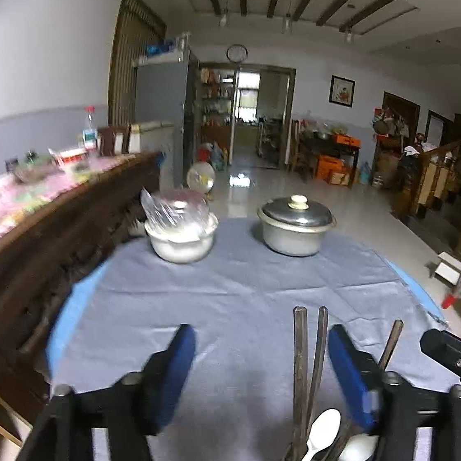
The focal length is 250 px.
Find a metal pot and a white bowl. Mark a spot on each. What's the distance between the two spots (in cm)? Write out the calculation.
Metal pot: pixel (295, 223), depth ~ 62.6 cm
White bowl: pixel (174, 251), depth ~ 56.9 cm
Offset across the image ~ 29.9 cm
Depth offset = 62.6 - 56.9 = 5.7 cm
Distance = sqrt(offset across the image**2 + depth offset**2) = sqrt(29.9**2 + 5.7**2) = 30.4 cm
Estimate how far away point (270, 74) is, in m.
3.810
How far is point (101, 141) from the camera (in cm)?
118.0
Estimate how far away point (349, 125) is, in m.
4.149
